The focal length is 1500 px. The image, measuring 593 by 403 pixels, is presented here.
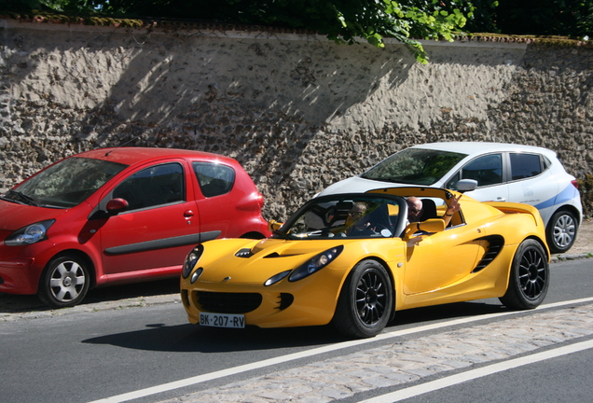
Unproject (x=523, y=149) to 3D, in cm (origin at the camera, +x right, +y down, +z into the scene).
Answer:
(374, -85, 2466)

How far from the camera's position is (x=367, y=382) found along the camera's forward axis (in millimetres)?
9863

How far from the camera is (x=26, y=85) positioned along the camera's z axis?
23353 millimetres

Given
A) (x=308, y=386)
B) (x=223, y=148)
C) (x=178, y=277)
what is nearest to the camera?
(x=308, y=386)

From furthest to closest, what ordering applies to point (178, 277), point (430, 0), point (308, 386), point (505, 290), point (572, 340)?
point (430, 0)
point (178, 277)
point (505, 290)
point (572, 340)
point (308, 386)

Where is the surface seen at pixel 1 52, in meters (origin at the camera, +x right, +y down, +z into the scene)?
(-4.51, -2.27, 22.87)

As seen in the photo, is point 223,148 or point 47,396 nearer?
point 47,396

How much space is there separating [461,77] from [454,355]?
21.8 m

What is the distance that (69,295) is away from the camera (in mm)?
16425

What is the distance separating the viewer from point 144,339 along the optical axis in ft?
44.4

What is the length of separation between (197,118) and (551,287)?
9328mm

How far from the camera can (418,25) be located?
30.7 m

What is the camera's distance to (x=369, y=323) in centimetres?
1302

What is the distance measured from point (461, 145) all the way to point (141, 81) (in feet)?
18.0

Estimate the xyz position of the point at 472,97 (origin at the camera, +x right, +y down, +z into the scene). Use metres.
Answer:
(3.88, -2.30, 33.04)

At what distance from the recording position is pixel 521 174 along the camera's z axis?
24.2 m

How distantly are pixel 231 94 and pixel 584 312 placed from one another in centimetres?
1319

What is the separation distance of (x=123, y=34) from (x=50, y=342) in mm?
12288

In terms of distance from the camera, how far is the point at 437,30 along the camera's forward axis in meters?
30.8

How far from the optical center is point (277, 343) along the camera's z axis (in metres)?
12.9

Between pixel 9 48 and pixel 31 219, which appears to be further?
pixel 9 48

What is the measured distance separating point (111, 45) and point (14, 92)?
218 centimetres
